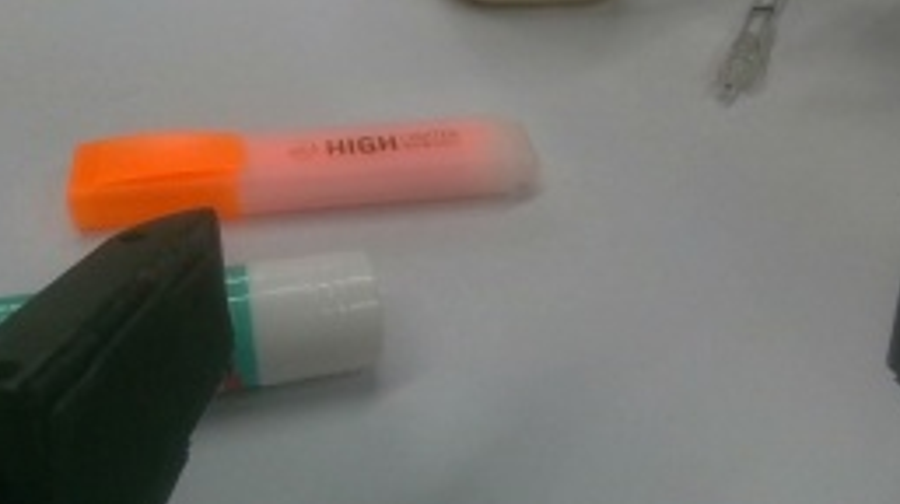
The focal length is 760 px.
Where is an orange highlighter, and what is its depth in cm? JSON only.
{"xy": [145, 176], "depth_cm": 18.8}
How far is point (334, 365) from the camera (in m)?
0.160
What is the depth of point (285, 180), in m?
0.197
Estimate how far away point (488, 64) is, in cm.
26.8
